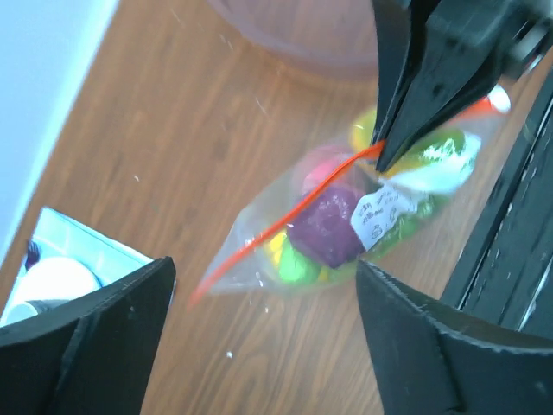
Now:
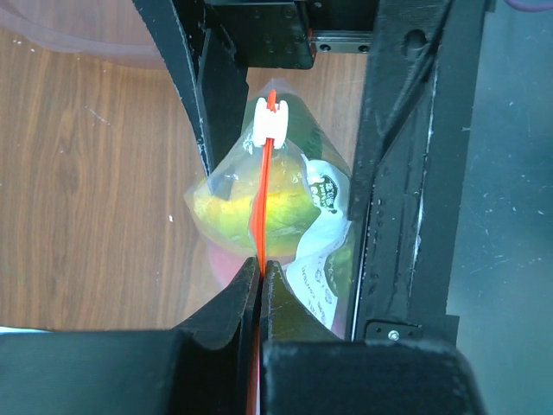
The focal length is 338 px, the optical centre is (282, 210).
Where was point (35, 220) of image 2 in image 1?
[185, 175]
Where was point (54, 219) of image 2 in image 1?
[198, 177]
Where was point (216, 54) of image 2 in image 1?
moved
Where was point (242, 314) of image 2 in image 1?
on the gripper
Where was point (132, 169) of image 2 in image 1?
[272, 155]
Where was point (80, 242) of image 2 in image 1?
[211, 202]
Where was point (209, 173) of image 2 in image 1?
moved
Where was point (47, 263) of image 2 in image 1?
[182, 211]
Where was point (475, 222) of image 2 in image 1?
out of view
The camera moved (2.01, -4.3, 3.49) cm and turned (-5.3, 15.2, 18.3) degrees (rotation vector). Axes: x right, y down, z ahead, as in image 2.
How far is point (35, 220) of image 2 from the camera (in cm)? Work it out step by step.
Same point in image 1: (185, 175)
Lens distortion: small
Without the rotation = (185, 175) rotated by (5.3, -15.2, -18.3) degrees = (64, 189)
Parallax in y = 189 − 220 = -31 px
Pixels from centre = 189 − 210 = -21 px
Depth = (focal length × move down − pixels from centre × move ahead) / parallax = (338 × (-4.3) − (-21) × 3.49) / (-31) = (-1453.4 − (-73.29)) / (-31) = -1380.11 / (-31) = 44.5 cm
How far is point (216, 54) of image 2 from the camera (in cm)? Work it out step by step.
Same point in image 1: it moved, so can't triangulate
Depth by eye ≈ 15.4 cm
